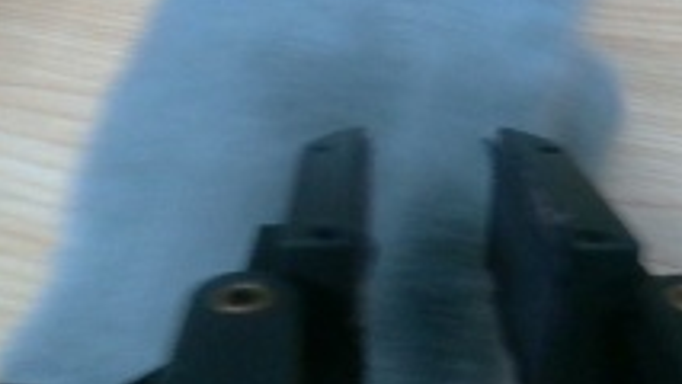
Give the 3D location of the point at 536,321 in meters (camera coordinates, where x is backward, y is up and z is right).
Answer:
(-0.080, -0.015, 0.022)

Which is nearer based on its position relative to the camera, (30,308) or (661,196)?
(661,196)

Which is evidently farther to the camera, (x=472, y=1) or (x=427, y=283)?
(x=472, y=1)

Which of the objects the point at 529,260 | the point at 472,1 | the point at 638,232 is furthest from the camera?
the point at 472,1

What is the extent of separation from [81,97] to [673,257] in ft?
0.583

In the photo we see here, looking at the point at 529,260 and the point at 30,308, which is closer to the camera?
the point at 529,260

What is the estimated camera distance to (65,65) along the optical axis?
23.1 centimetres

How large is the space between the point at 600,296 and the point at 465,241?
0.067 m

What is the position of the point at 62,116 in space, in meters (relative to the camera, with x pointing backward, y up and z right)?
(-0.221, 0.024, -0.088)

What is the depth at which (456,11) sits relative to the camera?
0.601 feet

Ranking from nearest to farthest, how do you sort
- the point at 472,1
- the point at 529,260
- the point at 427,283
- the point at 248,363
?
the point at 248,363, the point at 529,260, the point at 427,283, the point at 472,1

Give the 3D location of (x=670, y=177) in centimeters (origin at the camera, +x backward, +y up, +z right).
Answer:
(-16.6, 0.4, 8.0)

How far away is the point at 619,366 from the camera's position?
0.075 metres

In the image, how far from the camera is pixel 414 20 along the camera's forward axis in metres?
0.182

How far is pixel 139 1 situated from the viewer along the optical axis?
0.237 metres

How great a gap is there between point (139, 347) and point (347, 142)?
8.5cm

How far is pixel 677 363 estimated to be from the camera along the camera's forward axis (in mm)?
60

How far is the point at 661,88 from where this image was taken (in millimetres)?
177

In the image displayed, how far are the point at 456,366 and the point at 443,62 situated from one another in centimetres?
8.5

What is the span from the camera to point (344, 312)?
78mm

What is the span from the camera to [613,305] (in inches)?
2.92

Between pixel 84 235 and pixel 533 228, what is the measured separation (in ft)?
0.456

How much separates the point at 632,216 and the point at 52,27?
0.196 metres
